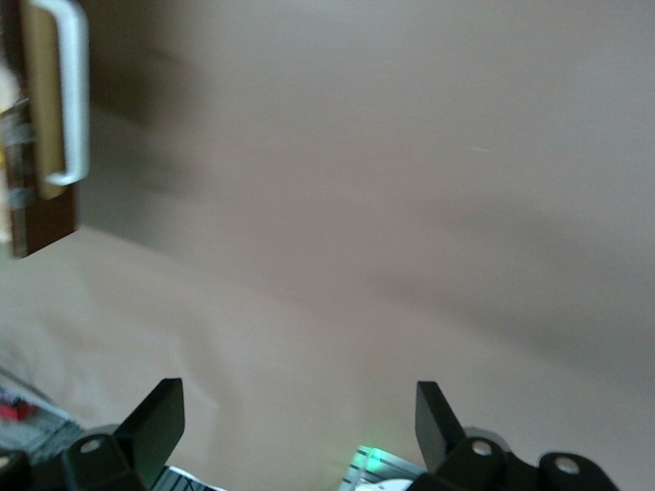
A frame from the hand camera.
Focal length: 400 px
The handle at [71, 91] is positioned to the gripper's left.
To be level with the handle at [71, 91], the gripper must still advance 224 mm.
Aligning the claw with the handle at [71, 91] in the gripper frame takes 227 mm left and 180 mm up.
